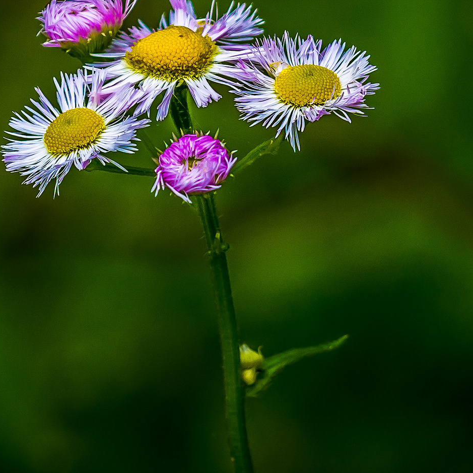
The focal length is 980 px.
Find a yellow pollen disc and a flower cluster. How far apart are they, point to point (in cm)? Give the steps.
Yellow pollen disc: pixel (171, 54), depth ≈ 8.2 cm
Flower cluster: pixel (168, 74), depth ≈ 8.3 cm
Gap in the image plane ≈ 0.2 cm
Depth gap = 8.3 - 8.2 = 0.1 cm
Straight-line distance = √(gap in the image plane² + depth gap²) = √(0.2² + 0.1²) = 0.2 cm
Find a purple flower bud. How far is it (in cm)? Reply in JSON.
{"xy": [85, 19], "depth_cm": 8.3}
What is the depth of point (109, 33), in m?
0.09
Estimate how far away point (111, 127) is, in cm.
8.3
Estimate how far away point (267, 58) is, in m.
0.09
